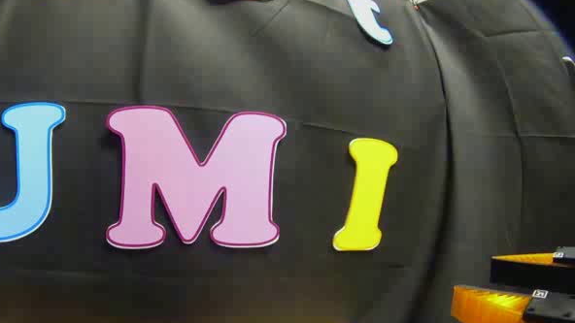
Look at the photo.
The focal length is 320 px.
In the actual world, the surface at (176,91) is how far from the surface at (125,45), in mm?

159 millimetres.

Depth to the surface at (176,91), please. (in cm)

58.3 centimetres.

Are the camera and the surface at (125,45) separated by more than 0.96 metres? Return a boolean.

False

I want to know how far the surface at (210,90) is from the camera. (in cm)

61.5 centimetres.

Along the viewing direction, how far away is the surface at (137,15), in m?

0.560 metres.

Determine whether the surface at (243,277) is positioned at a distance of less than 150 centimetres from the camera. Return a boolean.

True

